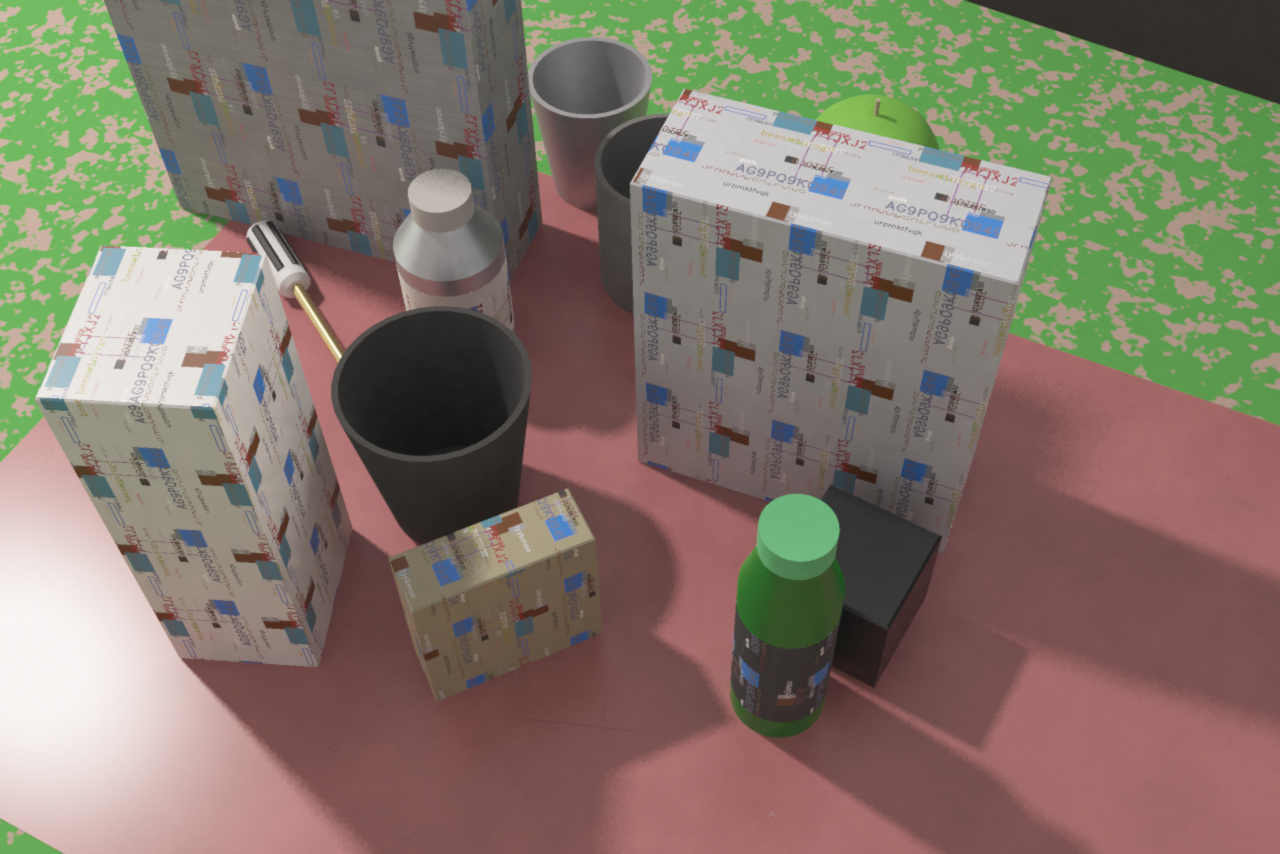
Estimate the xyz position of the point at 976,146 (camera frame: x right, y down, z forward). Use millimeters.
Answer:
(200, -167, 857)

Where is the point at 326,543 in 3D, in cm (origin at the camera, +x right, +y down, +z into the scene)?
(-14.2, 5.3, 65.3)

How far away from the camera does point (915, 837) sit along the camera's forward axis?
0.600m

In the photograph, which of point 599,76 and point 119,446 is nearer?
point 119,446

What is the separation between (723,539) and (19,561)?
0.337m

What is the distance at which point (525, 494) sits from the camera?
27.91 inches

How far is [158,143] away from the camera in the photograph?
0.796m

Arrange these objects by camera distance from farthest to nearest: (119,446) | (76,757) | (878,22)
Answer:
(878,22)
(76,757)
(119,446)

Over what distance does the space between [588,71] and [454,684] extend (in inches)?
14.42

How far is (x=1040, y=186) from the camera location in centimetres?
56.6

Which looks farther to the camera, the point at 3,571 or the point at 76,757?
the point at 3,571

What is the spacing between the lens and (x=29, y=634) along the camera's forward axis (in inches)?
26.20

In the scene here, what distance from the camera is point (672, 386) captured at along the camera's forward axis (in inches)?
26.06

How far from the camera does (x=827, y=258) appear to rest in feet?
1.843

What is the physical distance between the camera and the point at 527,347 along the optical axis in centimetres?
76.7

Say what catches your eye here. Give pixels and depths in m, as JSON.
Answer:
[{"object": "box", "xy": [203, 450], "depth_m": 0.522}, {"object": "bottle", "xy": [787, 618], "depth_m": 0.550}]

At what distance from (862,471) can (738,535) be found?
0.072 meters

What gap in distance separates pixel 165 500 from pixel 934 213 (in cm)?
31.6
